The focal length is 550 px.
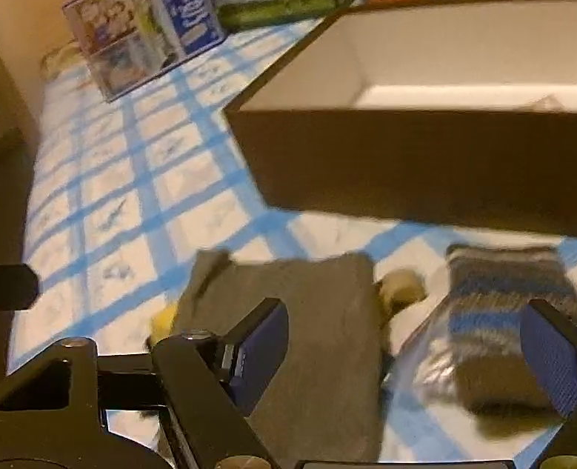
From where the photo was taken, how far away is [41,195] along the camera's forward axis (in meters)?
0.853

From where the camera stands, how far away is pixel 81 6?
95.6 cm

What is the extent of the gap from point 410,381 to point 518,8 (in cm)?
40.2

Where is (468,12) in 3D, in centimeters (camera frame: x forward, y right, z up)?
(54.8, 19.2, 24.3)

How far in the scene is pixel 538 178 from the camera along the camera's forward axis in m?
0.369

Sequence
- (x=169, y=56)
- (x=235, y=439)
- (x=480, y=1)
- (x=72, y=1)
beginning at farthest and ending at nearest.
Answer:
(x=169, y=56), (x=72, y=1), (x=480, y=1), (x=235, y=439)

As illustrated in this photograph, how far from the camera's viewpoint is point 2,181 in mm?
2613

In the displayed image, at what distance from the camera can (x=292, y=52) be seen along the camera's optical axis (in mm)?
582

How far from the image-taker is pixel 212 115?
81.7 cm

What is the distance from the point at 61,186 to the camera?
835 mm

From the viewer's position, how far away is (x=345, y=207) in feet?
1.670

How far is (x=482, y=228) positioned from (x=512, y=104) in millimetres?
199

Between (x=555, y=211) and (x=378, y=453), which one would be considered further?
(x=555, y=211)

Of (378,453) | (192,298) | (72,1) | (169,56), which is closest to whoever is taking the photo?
(378,453)

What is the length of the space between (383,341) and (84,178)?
1.975 feet

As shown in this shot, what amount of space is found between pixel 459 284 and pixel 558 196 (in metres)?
0.106

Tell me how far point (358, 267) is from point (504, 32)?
0.333 meters

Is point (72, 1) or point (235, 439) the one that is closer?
point (235, 439)

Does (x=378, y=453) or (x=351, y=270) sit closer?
(x=378, y=453)

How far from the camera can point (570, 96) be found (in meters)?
0.523

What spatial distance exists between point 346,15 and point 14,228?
1.944 meters

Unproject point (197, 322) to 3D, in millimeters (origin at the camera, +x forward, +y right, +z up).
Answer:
(362, -61, -58)

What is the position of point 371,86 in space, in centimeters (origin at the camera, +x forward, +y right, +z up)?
(69.3, 10.5, 19.1)
